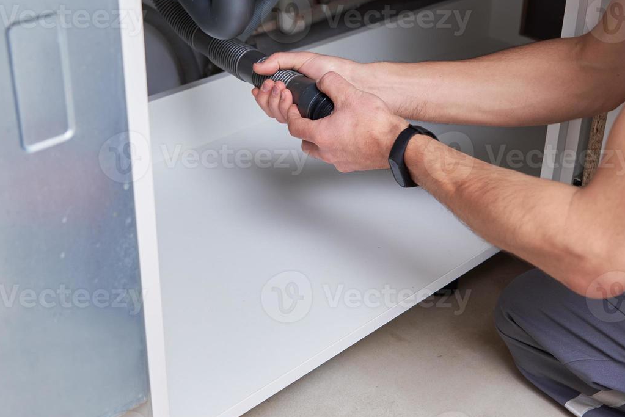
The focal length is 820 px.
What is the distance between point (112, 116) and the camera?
729 mm

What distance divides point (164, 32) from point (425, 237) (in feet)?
1.97

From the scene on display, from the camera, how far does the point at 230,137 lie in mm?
1537

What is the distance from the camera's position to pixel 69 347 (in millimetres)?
805

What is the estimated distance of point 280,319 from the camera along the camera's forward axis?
1.15 meters

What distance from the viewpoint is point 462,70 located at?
1131 mm

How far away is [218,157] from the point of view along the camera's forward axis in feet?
4.85

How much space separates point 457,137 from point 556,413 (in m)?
0.58

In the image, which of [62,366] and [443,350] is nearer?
[62,366]

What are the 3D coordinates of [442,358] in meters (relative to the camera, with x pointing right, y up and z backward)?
(0.20, -0.23, -1.27)

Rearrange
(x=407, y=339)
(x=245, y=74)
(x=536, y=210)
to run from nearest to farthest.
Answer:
(x=536, y=210)
(x=245, y=74)
(x=407, y=339)

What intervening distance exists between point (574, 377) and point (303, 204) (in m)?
0.51

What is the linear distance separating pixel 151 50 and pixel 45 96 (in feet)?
2.72

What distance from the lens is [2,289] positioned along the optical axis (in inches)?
28.2

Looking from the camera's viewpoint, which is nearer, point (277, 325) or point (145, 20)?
point (277, 325)

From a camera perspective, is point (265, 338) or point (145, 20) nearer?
point (265, 338)

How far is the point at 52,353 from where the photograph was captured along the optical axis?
0.79 m

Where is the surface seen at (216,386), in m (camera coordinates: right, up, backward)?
(-0.12, -0.22, -1.04)

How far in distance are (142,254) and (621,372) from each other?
65 cm

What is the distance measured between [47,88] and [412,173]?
41 centimetres

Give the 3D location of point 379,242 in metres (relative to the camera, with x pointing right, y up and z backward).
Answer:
(0.11, -0.05, -1.31)

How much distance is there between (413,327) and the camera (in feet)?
4.38

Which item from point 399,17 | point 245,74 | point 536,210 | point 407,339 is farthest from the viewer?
point 399,17
